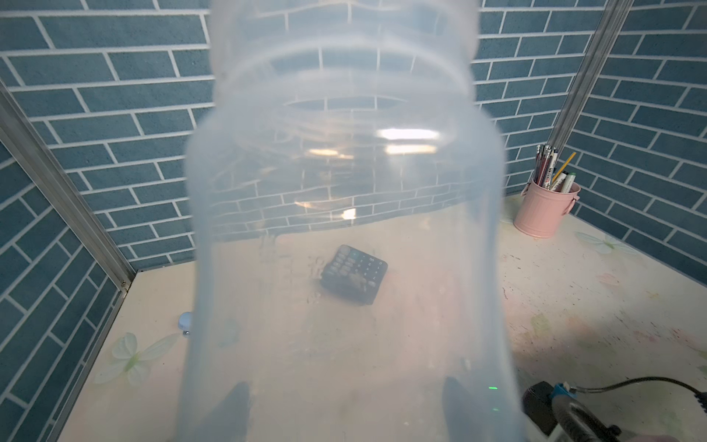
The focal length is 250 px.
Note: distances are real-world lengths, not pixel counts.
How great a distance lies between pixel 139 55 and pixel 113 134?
0.421ft

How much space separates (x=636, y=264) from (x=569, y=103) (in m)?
0.424

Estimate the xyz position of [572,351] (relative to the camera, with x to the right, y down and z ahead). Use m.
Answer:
(0.360, 0.169, 0.391)

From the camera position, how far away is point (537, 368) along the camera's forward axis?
1.219 ft

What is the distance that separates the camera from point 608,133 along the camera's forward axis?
2.075 ft

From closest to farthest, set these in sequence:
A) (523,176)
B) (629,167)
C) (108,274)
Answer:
(108,274)
(629,167)
(523,176)

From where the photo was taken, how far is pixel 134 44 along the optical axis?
362mm

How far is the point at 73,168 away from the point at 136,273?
23.5cm

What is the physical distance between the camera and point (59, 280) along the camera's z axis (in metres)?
0.432

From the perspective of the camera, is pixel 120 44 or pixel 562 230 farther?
pixel 562 230

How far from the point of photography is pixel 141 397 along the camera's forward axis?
35.0 cm

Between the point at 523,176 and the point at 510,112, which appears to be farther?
the point at 523,176

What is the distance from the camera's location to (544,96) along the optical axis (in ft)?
2.168

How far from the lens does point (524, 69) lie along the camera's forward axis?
60.5 cm

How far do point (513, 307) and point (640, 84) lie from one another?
0.583m

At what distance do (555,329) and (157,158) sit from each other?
0.755 metres

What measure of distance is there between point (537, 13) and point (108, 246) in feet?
3.336

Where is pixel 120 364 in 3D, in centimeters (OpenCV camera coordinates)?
(-35.4, 18.6, 38.8)

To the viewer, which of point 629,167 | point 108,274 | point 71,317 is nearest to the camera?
point 71,317

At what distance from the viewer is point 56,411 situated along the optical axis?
0.373 meters

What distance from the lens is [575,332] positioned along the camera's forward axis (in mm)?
416

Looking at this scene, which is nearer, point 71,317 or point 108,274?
point 71,317

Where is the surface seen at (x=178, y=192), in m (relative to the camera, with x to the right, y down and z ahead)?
(-0.335, -0.084, 0.497)
